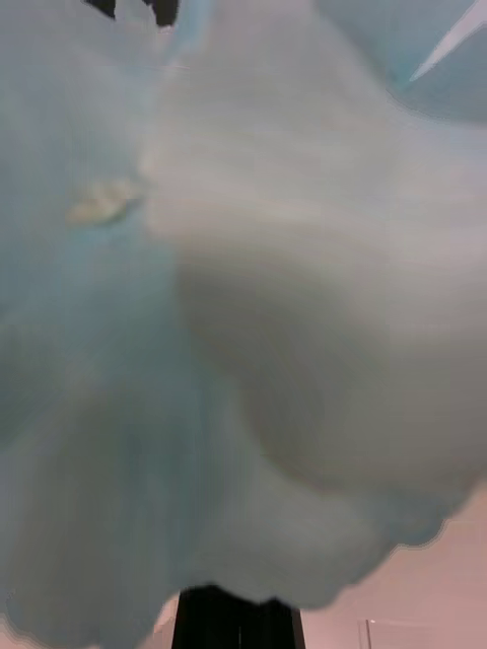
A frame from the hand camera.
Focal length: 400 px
Q: Please compute the straight-line distance between the point at <461, 560> and the point at <384, 636>. I need it in meters. Just the number.
A: 0.054
Q: Could you estimate how far the point at <461, 560> is from the camera? I need it in meters. Just the number.
A: 0.192
Q: From where this photo was taken, how far away is the point at <337, 643>? I need it in meters. Just the number.
A: 0.199
Q: What's the as-the-crow-flies distance from the point at <447, 632> to the point at <337, 643>? I need it in meters. Just the number.
A: 0.053
Q: What is the direct line distance between the point at <376, 579> and the point at <467, 581>? I need it in meters. Just the number.
A: 0.042
Q: How far does the point at <464, 547> lie from the point of view of this shot? I need it in meters. Just the number.
A: 0.193
